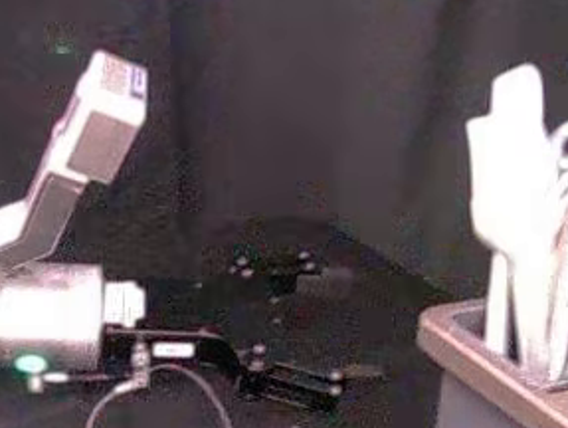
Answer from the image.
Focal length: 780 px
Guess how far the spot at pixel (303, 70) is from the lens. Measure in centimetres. 86.7 centimetres
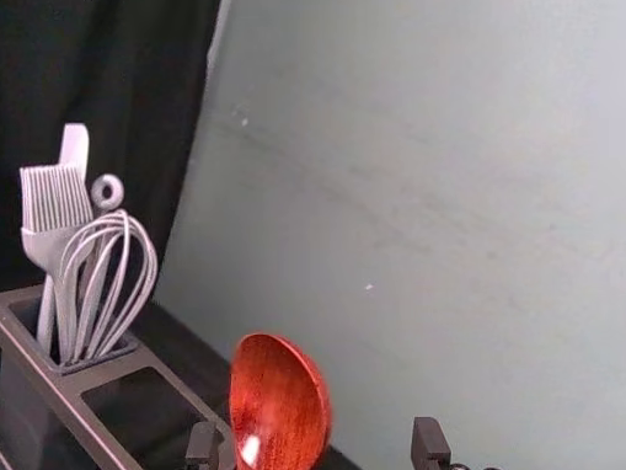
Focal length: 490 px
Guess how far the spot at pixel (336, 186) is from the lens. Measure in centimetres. 78.5 centimetres
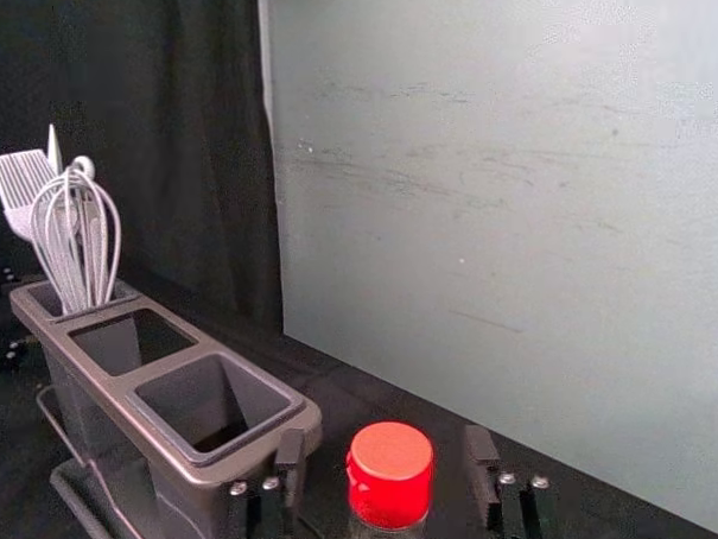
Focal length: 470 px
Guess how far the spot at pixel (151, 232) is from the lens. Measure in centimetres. 88.8 centimetres
